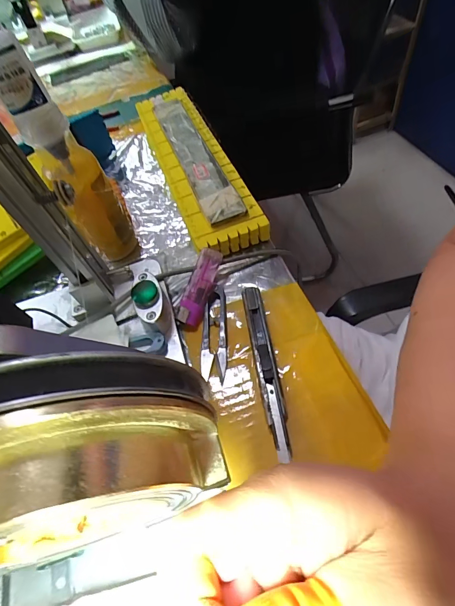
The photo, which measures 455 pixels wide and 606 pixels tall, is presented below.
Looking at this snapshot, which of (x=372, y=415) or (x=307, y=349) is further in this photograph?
(x=307, y=349)

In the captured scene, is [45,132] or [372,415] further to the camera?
[45,132]

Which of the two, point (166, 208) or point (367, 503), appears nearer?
point (367, 503)

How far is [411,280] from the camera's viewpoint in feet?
1.532

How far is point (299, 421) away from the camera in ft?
0.864

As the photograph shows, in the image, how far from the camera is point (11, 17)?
772 millimetres

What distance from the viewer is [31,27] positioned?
0.717 m

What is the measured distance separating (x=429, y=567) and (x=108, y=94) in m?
0.753

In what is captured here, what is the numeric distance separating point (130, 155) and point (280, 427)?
0.458m

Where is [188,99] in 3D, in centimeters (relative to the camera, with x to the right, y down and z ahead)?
(-6.0, -31.1, 53.3)

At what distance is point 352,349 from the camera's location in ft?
1.348

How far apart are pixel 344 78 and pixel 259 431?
0.891 meters

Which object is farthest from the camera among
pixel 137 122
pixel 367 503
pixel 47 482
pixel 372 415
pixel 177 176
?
pixel 137 122

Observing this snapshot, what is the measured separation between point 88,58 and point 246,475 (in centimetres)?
86.9

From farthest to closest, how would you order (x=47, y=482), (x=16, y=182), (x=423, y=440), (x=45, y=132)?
1. (x=45, y=132)
2. (x=16, y=182)
3. (x=423, y=440)
4. (x=47, y=482)

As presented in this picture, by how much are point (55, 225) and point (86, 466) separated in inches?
8.60

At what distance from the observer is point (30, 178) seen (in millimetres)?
246

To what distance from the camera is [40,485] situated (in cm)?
9.2

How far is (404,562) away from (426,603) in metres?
0.010

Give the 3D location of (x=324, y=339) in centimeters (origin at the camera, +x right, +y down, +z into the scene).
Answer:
(8.5, 3.2, 30.6)

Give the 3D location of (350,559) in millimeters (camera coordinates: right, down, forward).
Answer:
(40, 83, 113)

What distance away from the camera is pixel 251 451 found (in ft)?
0.848

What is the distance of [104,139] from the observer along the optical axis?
0.514 metres
